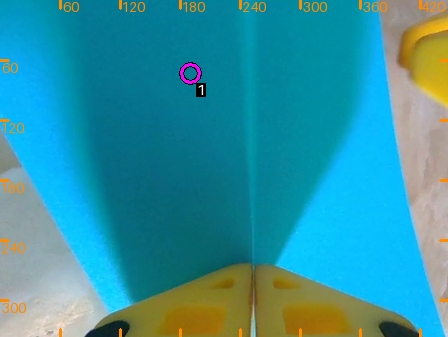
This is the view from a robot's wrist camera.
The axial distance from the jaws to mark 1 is 2.0 in.
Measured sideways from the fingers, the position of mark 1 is 0.8 in to the left.
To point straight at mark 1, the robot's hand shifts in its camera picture up.
